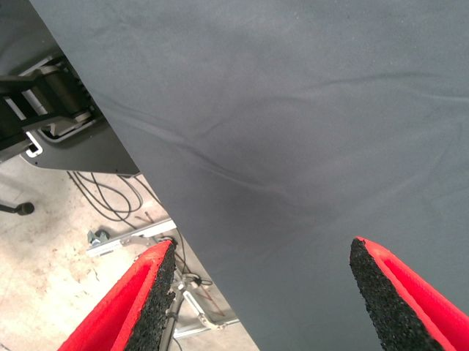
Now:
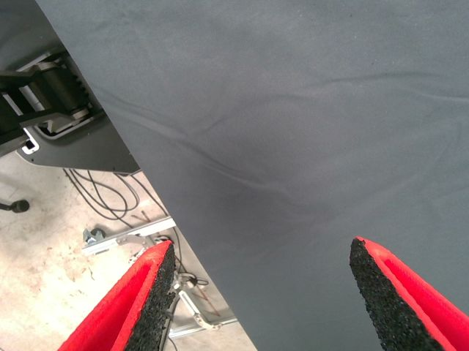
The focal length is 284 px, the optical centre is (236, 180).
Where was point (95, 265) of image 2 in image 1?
[100, 266]
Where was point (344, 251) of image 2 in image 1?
[345, 252]
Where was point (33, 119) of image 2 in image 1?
[35, 123]
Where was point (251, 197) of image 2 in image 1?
[251, 199]
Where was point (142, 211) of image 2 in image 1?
[146, 212]
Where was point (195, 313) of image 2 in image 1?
[199, 313]
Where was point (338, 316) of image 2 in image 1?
[340, 316]
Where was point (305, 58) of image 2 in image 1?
[303, 60]
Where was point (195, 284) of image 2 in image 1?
[199, 284]
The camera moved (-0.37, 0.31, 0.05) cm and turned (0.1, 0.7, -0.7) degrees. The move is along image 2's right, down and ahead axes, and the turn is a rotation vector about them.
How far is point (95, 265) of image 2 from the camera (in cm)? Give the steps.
In image 1: (100, 266)
Lens distortion: small
Corrected for the turn = (100, 266) rotated by (-0.1, -0.7, 0.7) degrees = (95, 265)
Parallax in x = 95 − 95 = 0 px, too small to triangulate
Depth ≈ 164.6 cm
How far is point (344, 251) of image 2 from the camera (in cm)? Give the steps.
In image 1: (345, 252)
Lens distortion: small
Corrected for the turn = (345, 252) rotated by (-0.1, -0.7, 0.7) degrees = (340, 253)
Parallax in x = 340 − 344 = -4 px, too small to triangulate
Depth ≈ 33.4 cm
